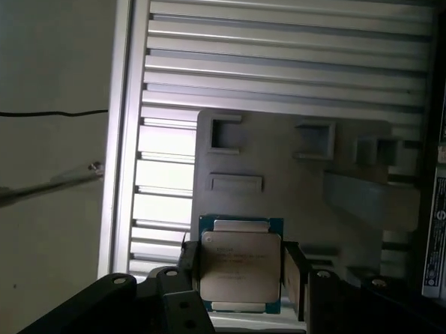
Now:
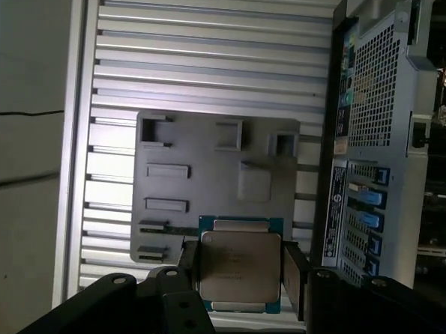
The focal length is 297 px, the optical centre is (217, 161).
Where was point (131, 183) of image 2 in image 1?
[190, 197]
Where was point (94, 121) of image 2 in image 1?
[143, 123]
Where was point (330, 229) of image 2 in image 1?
[432, 252]
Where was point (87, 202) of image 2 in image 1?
[135, 219]
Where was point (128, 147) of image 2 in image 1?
[186, 154]
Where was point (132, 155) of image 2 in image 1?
[191, 163]
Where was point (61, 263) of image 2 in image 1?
hidden
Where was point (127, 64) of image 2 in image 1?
[186, 54]
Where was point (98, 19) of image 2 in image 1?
[150, 2]
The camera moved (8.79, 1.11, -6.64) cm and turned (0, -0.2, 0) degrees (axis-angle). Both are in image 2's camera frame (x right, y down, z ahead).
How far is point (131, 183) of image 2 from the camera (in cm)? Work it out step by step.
Match in image 1: (190, 197)
Lens distortion: small
Without the rotation = (190, 197) rotated by (0, 0.2, 0) degrees = (191, 197)
Shift in x = 191 − 131 = 60 px
Pixels from centre = 191 − 217 = -26 px
Depth = (focal length × move right − pixels from centre × move ahead) / shift = (297 × 8.79 − (-26) × (-6.64)) / 60 = (2610.63 − 172.64) / 60 = 2437.99 / 60 = 40.6 cm
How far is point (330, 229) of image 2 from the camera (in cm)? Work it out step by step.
Match in image 1: (432, 252)
Lens distortion: small
Without the rotation = (432, 252) rotated by (0, 0.2, 0) degrees = (434, 252)
Shift in x = 434 − 330 = 104 px
Pixels from centre = 434 − 217 = 217 px
Depth = (focal length × move right − pixels from centre × move ahead) / shift = (297 × 8.79 − 217 × (-6.64)) / 104 = (2610.63 − (-1440.88)) / 104 = 4051.51 / 104 = 39.0 cm
